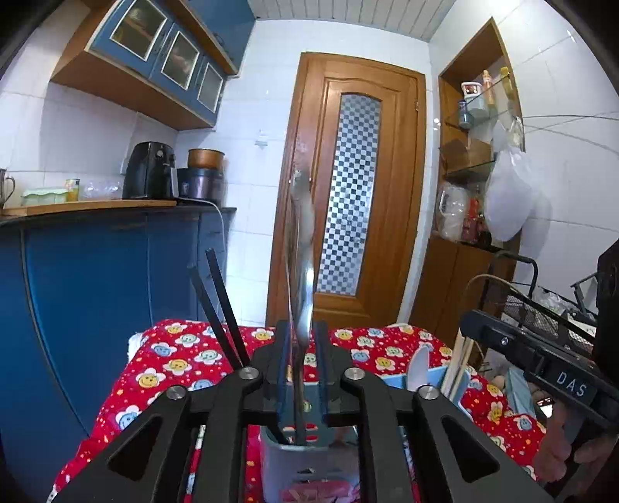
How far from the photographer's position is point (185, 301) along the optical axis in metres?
1.006

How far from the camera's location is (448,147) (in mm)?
983

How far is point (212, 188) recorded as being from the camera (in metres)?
1.206

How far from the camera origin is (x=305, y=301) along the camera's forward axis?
4.77 inches

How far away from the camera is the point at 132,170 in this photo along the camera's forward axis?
820mm

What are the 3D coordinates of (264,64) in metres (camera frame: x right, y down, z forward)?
(-0.275, -1.373, 1.194)

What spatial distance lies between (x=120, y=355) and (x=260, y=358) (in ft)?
2.580

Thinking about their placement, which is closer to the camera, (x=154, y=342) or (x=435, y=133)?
(x=154, y=342)

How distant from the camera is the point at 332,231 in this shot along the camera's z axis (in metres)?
1.406

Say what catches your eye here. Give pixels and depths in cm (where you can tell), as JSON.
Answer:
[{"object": "caddy", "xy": [310, 461], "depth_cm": 10.5}, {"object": "door", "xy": [348, 186], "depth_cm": 134.3}, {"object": "metal spoon", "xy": [304, 271]}]

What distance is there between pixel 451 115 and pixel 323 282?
134.8 cm

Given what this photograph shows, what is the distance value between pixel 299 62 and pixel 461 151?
45.55 inches

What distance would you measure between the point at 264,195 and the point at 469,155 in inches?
46.20

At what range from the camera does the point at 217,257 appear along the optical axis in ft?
4.347

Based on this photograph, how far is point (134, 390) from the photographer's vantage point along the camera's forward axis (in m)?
0.205

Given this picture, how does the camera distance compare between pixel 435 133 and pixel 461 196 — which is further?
pixel 435 133

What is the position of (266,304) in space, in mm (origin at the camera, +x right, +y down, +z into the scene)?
(-250, 257, 1543)
